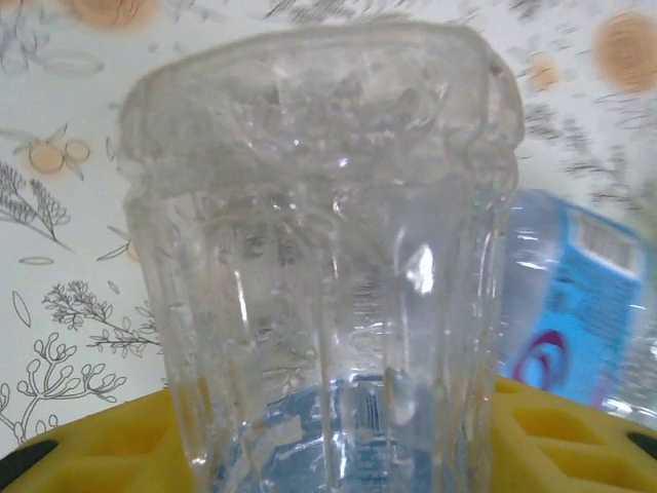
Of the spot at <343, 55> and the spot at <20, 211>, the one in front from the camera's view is the spot at <20, 211>.
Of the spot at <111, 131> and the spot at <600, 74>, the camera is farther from the spot at <600, 74>.
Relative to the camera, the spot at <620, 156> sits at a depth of 0.20 m.
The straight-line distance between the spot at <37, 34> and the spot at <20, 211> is 0.07 m.
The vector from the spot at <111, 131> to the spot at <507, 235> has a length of 0.15 m.
